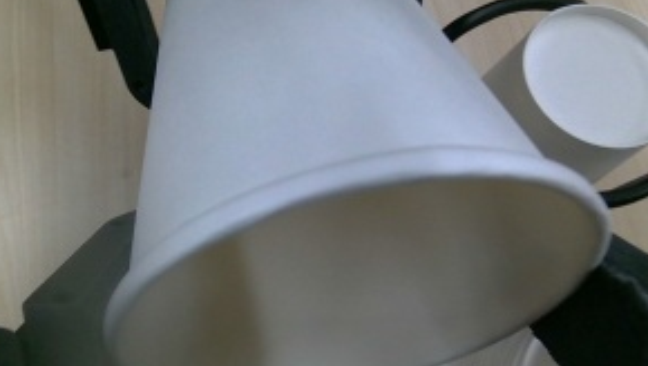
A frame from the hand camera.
Which one is more in the foreground, pixel (340,135) or pixel (126,99)? Tell me briefly.
Closer: pixel (340,135)
What distance separates pixel (340,135) from pixel (34,333)? Measure in cm. Tell me briefly.
4.8 cm
Which one is farther, camera-wise: pixel (23,12) or pixel (34,333)? Answer in a sentence.
That's pixel (23,12).
